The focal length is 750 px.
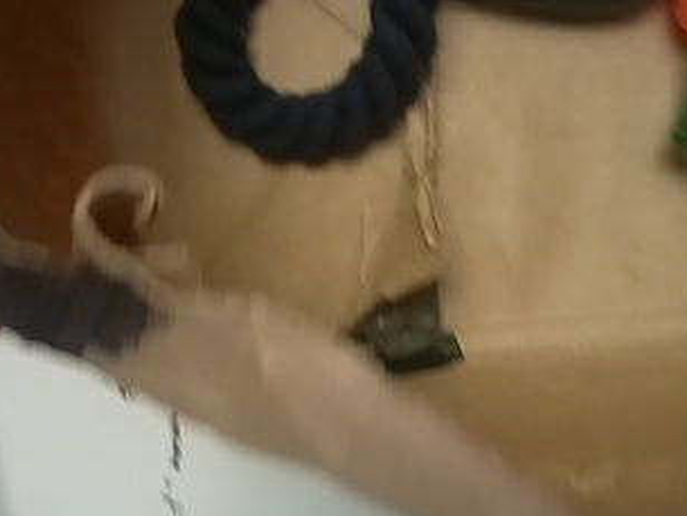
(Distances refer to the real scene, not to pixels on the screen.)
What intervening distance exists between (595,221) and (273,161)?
0.095 m

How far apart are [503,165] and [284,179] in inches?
2.50

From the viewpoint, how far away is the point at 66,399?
0.214 metres

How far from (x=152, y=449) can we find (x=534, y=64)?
6.13 inches

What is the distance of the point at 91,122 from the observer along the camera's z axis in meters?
0.219

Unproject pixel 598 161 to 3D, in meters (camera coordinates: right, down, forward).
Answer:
(0.074, -0.029, 0.216)

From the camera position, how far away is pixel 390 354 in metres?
0.209

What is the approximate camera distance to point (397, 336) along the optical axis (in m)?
0.210

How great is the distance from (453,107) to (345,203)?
43 millimetres

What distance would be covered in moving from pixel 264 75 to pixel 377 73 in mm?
36

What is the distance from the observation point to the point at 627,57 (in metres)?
0.216

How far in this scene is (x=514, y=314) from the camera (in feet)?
0.710

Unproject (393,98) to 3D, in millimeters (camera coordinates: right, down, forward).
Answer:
(14, -45, 214)

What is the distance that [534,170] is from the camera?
218 mm

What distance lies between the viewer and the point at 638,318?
210mm

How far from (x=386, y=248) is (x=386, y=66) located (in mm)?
50

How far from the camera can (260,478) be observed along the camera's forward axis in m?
0.205

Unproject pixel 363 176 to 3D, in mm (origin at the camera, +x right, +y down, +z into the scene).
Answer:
(6, -23, 219)
